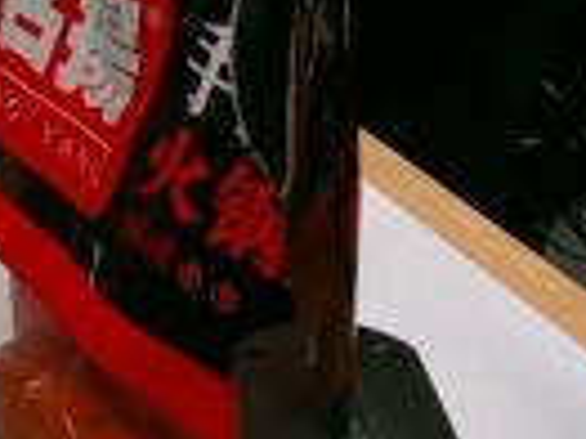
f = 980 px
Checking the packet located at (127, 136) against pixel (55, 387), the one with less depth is the packet located at (127, 136).
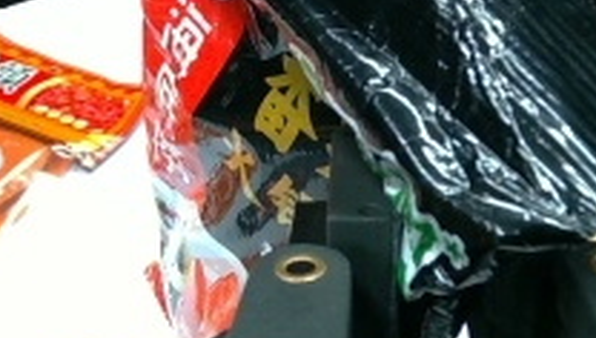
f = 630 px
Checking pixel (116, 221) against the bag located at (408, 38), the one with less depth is the bag located at (408, 38).
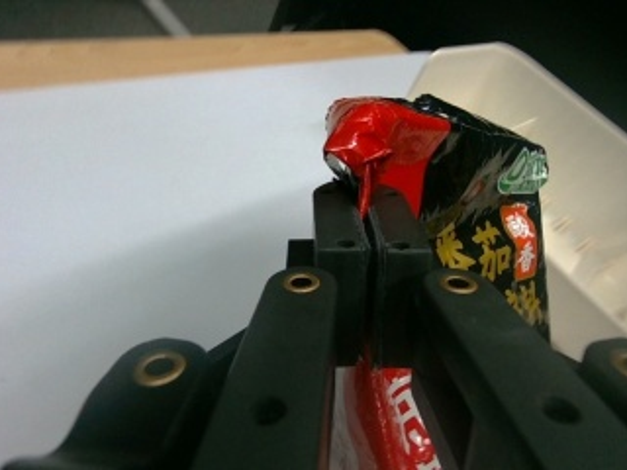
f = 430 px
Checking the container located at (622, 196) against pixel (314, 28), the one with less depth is the container located at (622, 196).
